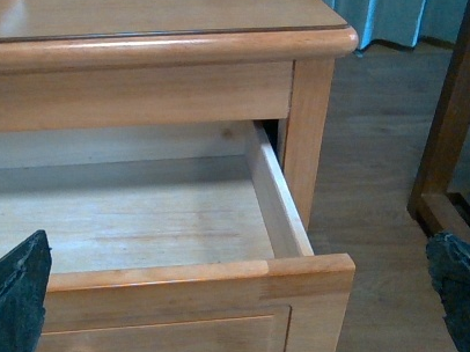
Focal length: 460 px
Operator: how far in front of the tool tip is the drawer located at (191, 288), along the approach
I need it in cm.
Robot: 12.5 cm
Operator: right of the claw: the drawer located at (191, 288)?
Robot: No
